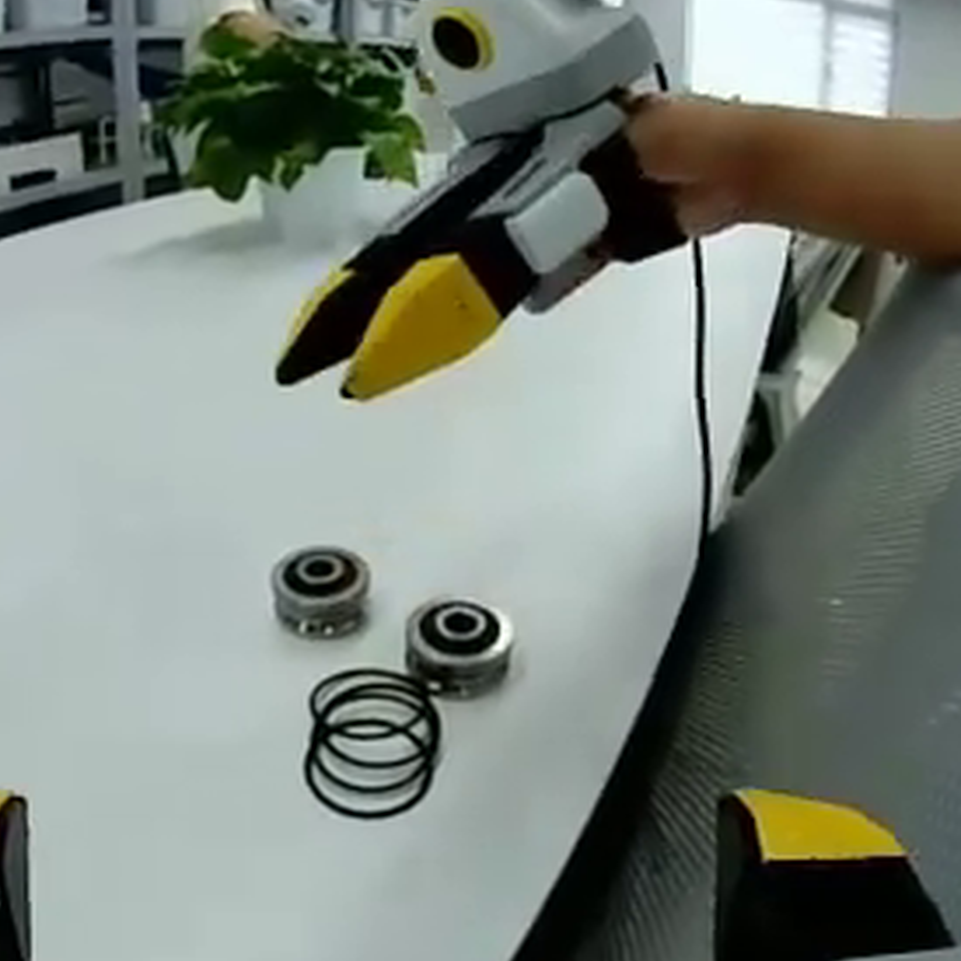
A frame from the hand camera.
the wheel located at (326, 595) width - 3.8cm.
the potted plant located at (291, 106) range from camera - 83.8cm.
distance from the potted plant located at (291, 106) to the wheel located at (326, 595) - 74.7cm.
